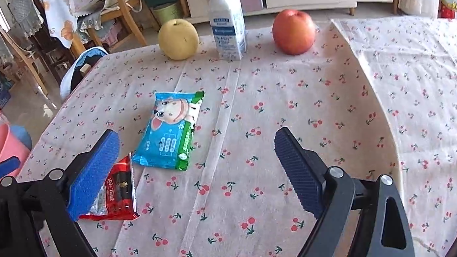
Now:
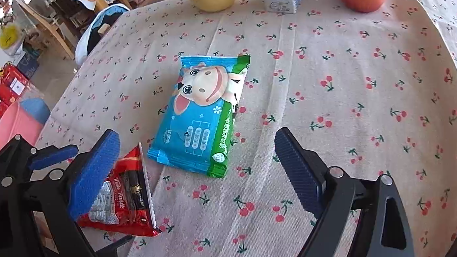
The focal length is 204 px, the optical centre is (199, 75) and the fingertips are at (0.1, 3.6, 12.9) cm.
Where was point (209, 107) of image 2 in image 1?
[175, 124]
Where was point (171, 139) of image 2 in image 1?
[149, 147]
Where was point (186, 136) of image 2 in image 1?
[160, 144]
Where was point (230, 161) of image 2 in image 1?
[190, 159]
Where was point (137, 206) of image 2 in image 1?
[123, 197]
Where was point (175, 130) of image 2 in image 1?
[153, 140]
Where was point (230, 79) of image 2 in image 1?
[189, 107]
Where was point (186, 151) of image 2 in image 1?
[161, 154]
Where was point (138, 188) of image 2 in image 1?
[126, 183]
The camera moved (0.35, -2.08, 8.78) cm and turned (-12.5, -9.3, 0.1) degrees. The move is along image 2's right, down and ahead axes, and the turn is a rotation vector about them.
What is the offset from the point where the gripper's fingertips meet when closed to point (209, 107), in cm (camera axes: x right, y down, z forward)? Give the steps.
Match in image 1: (175, 124)
Lens distortion: too large to triangulate
Depth by eye: about 17.2 cm
Right of the camera = (x - centre x) * depth / focal length = (209 - 199) * 17.2 / 204 = 0.8 cm
Down from the camera = (y - centre y) * depth / focal length = (107 - 75) * 17.2 / 204 = 2.7 cm
Offset = (right, down, depth) - fingertips = (0.8, 2.7, 17.2) - (0.1, 3.6, 12.9) = (0.7, -0.9, 4.3) cm
Is that point where the fingertips would close? no
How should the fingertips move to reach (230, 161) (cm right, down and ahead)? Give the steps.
Match in image 1: (190, 159)
Lens distortion: small
Corrected for the turn = (190, 159) rotated by (12.5, 9.3, -0.1) degrees = (223, 111)
Disparity in y = 111 - 161 = -50 px
Pixels from centre = 111 - 75 = 36 px
Depth = (focal length * move down - pixels from centre * move ahead) / disparity = (204 * (-2.08) - 36 * 8.78) / (-50) = (-424.32 - 316.08) / (-50) = -740.4 / (-50) = 14.8 cm
Right of the camera: about 2.4 cm
Down from the camera: about 6.7 cm
Offset = (right, down, depth) - fingertips = (2.4, 6.7, 14.8) - (0.1, 3.6, 12.9) = (2.3, 3.1, 1.9) cm
Is that point where the fingertips would close? no
